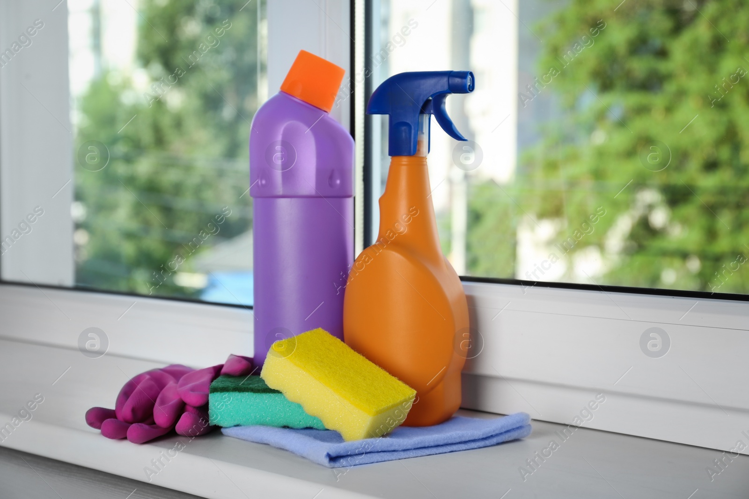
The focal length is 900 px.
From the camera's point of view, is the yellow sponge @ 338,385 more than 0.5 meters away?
yes
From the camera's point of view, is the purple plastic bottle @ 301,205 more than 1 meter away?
no
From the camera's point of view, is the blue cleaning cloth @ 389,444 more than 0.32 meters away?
yes
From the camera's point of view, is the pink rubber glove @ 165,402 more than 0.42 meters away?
yes
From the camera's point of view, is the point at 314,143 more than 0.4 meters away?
yes
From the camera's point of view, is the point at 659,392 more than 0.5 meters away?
yes
